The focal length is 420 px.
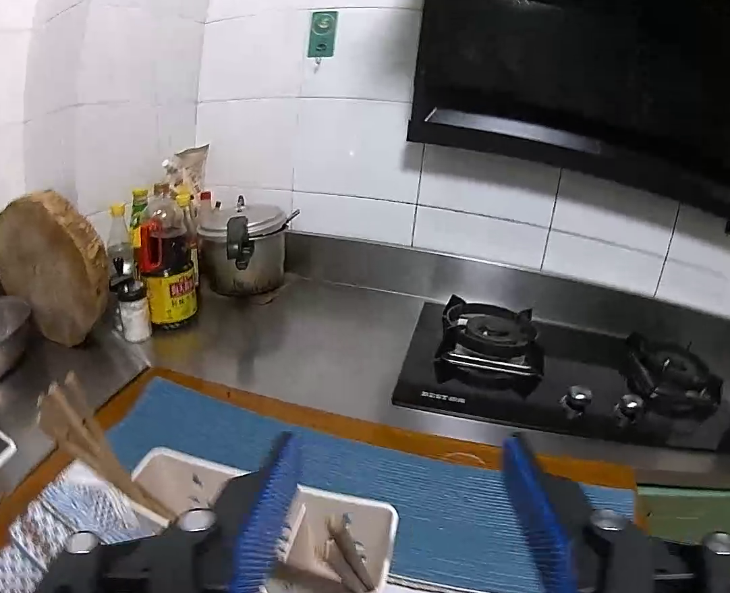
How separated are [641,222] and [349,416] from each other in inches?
32.67

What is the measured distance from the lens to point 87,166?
72.7 centimetres

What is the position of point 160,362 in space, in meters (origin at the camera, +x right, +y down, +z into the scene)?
(-0.372, 0.111, 0.683)

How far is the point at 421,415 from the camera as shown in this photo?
611 millimetres

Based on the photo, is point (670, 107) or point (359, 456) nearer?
point (359, 456)

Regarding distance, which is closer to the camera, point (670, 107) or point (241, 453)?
point (241, 453)

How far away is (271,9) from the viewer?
897mm

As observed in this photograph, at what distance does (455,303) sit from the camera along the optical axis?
2.865 ft

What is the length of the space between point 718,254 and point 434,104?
0.83 metres

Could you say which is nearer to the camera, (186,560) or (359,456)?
(186,560)

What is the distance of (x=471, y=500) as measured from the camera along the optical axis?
0.41 metres

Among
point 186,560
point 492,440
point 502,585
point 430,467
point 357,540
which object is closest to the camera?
point 186,560

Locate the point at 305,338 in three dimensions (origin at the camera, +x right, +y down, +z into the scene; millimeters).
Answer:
(-118, 81, 809)

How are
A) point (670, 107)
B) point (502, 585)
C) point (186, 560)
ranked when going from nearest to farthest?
point (186, 560) → point (502, 585) → point (670, 107)

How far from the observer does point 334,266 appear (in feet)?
3.55

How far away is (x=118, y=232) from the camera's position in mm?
796

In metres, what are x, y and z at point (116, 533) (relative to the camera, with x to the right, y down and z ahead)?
(-0.274, 0.242, 0.333)

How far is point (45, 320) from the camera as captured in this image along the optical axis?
2.230 ft

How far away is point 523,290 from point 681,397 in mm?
460

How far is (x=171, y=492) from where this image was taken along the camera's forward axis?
290mm

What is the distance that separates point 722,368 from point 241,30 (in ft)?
5.21

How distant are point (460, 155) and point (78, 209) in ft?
2.86

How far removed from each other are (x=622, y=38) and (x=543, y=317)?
2.335 feet
